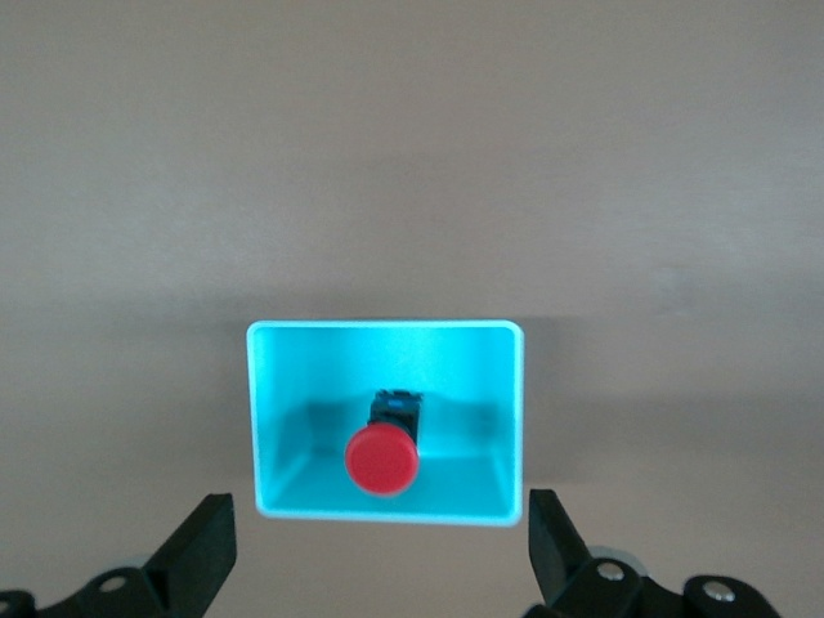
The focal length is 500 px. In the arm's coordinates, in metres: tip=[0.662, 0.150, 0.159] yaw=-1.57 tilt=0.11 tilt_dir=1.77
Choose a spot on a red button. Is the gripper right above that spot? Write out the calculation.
Red button: pixel (381, 453)
Going straight down, the gripper lands at: (428, 381)
Gap right in the image ≈ -0.017 m
Gap up in the image ≈ -0.017 m
Image right, in the arm's axes = (cos(yaw), sin(yaw)) = (cos(-1.57), sin(-1.57)) = (0.001, -1.000)
Image up, in the arm's axes = (-sin(yaw), cos(yaw)) = (1.000, 0.001)
Move = gap right × image right + gap up × image up = -0.017 × (0.001, -1.000) + (-0.017) × (1.000, 0.001) = (-0.017, 0.017) m
Target = tip + move = (0.662, 0.150) + (-0.017, 0.017) = (0.645, 0.167) m
Distance to move = √((-0.017)² + 0.017²) = 0.024 m
Lined up (within 0.02 m)? 0.024 ≥ 0.02, so no
